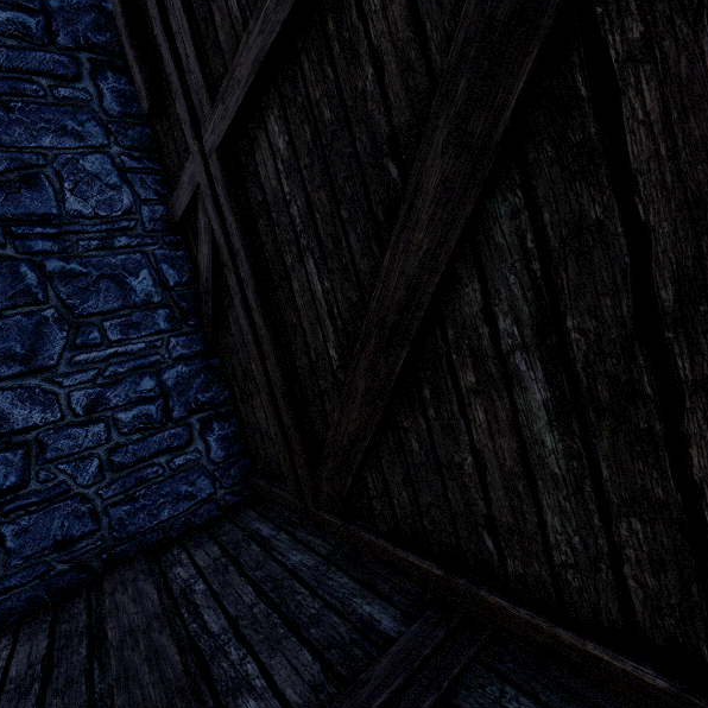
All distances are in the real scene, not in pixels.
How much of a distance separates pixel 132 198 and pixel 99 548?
327 centimetres

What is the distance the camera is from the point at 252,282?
2.67 meters

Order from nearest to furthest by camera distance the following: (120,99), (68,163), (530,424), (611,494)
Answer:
(611,494) → (530,424) → (68,163) → (120,99)

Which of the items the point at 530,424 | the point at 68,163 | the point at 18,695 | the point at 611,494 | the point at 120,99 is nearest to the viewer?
the point at 611,494

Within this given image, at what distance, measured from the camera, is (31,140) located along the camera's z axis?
3.27m

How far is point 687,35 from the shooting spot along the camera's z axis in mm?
830

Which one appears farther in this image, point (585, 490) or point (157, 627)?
point (157, 627)

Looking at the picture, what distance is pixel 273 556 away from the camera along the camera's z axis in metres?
2.91

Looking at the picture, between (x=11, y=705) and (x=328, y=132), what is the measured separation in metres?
3.51

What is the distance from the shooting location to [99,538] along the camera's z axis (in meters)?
3.32

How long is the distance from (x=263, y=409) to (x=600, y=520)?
8.80 feet

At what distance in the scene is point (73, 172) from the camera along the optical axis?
3434 millimetres

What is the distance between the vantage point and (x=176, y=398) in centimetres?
378

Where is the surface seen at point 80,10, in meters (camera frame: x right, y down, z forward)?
(-2.65, -3.32, 3.58)

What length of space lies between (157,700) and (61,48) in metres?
5.14

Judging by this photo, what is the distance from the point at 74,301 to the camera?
3358mm

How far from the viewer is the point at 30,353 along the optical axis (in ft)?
10.3

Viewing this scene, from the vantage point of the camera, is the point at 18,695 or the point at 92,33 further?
the point at 92,33

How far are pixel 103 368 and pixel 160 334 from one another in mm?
584

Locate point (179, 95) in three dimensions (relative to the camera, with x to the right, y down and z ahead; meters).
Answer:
(-1.31, -1.94, 2.81)

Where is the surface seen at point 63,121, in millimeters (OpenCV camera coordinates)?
(-2683, -2142, 3424)

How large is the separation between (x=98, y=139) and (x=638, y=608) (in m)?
5.00

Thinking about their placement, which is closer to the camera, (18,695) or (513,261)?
(513,261)
